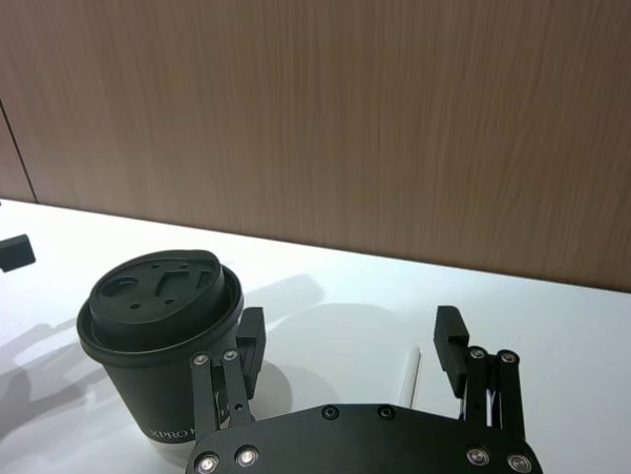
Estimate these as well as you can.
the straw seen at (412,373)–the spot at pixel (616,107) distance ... 11 in
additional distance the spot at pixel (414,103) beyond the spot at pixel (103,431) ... 4 in
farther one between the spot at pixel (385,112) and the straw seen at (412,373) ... the spot at pixel (385,112)
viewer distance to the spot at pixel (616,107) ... 13 in
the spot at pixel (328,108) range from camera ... 16 in
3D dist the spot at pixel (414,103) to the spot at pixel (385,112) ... 1 in
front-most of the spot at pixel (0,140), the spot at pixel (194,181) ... the spot at pixel (194,181)
